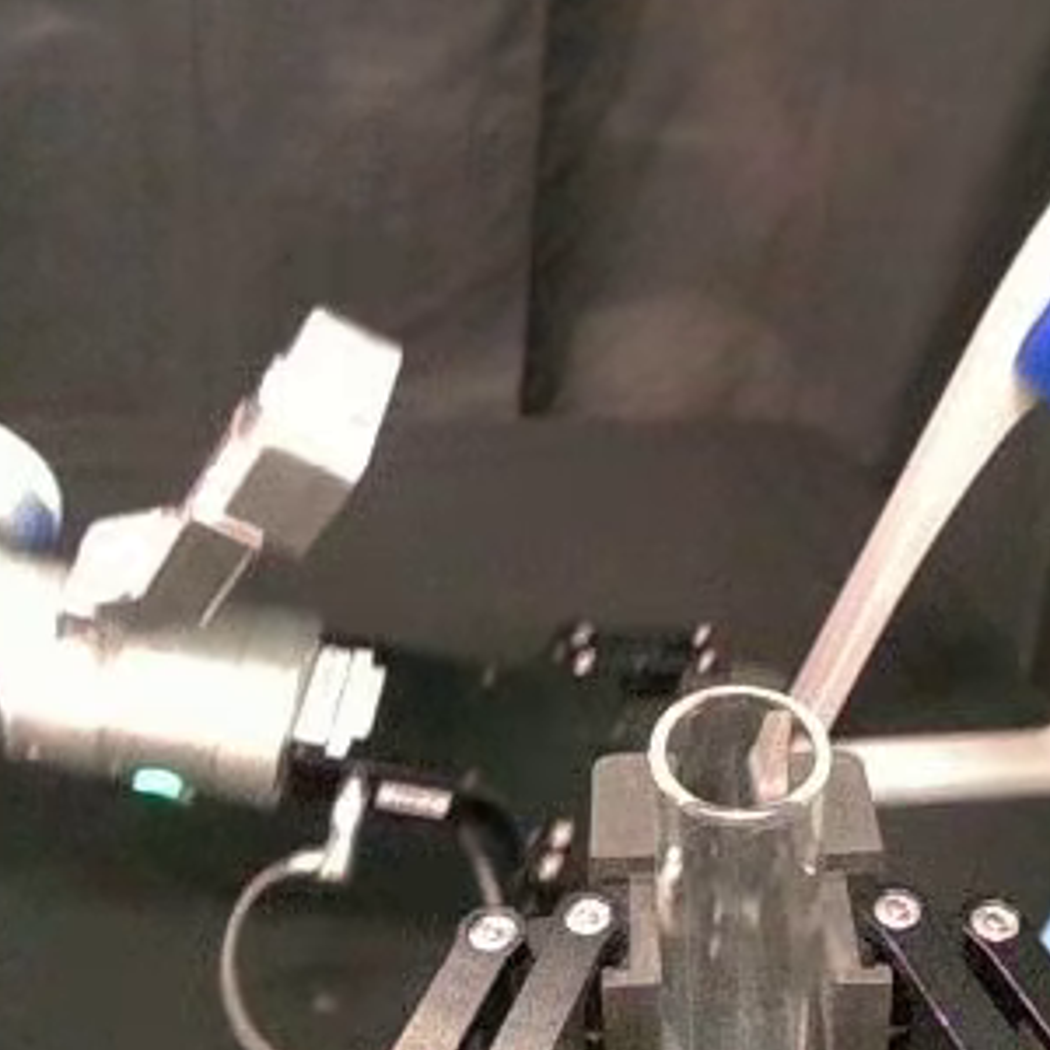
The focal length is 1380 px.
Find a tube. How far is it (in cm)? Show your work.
Pixel: (740, 754)
Opposite edges: (656, 882), (817, 882)
Size in pixels = 817 - 656 = 161 px
Physical size ≈ 1.9 cm
Depth = focal length * physical size / size in pixels = 1380 * 1.9 / 161 = 16.3 cm
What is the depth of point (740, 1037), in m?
0.16
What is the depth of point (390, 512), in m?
0.75
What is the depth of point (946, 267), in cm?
87.7
